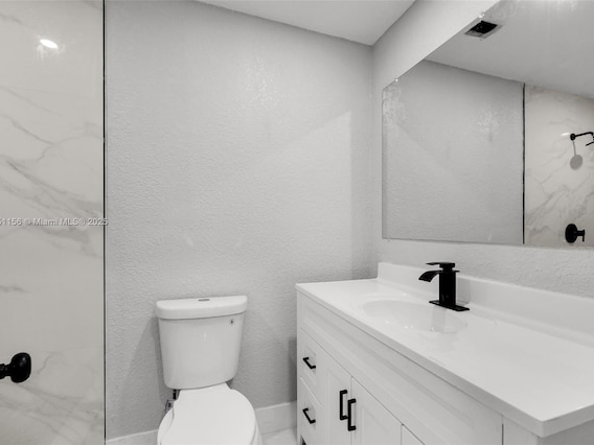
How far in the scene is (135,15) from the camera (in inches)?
59.9

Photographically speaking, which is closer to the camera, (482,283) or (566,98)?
(566,98)

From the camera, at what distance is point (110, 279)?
1.49 metres

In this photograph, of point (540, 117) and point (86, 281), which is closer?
point (540, 117)

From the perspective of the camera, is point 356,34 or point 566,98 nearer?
point 566,98

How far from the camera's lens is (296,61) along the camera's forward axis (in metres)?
1.78

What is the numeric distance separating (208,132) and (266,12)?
71cm

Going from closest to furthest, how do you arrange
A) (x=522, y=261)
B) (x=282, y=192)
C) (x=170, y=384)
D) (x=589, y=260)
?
(x=589, y=260) → (x=522, y=261) → (x=170, y=384) → (x=282, y=192)

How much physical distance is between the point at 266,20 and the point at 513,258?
167 centimetres

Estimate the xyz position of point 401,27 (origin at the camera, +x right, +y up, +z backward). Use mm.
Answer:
(556, 1038, -1659)

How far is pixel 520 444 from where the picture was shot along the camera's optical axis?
507 mm

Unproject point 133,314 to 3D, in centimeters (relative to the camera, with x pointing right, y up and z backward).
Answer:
(-77, -44, -152)

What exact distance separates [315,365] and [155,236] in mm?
962

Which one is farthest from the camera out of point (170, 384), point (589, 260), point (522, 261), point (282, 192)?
point (282, 192)

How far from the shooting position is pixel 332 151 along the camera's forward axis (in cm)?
183

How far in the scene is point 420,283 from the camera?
141 centimetres

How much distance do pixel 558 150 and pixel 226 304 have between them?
1.40m

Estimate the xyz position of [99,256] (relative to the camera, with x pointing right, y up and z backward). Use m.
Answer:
(-0.79, -0.14, -1.31)

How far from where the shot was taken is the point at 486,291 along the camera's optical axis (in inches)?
43.2

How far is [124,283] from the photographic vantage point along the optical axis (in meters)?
1.51

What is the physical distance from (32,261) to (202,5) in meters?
1.41

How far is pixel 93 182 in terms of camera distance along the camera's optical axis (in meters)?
1.26

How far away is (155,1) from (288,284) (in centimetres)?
157
